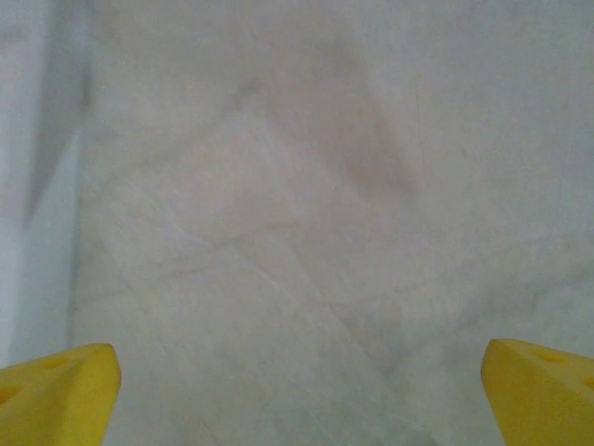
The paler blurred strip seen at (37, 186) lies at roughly 6.5 in from the camera.
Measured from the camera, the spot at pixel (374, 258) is 5.1 in away.
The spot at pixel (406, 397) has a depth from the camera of 4.5 in.
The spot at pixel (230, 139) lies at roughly 6.1 in from the camera.
